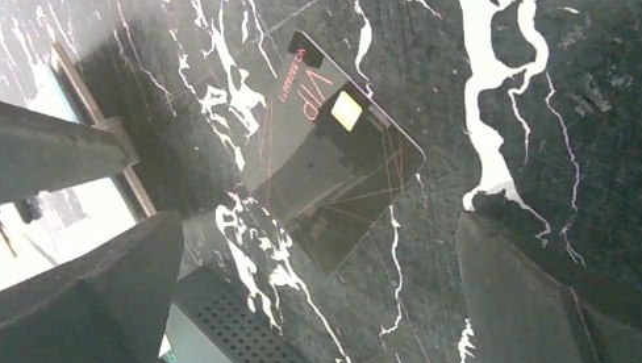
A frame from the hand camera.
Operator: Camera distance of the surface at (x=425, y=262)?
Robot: 17.5 cm
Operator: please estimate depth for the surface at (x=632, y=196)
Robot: 11.7 cm
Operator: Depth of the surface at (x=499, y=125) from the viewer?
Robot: 13.1 cm
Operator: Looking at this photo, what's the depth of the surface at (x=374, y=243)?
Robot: 18.9 cm
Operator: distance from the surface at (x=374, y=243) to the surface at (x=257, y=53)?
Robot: 7.3 cm
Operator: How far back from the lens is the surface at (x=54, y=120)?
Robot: 17.2 cm
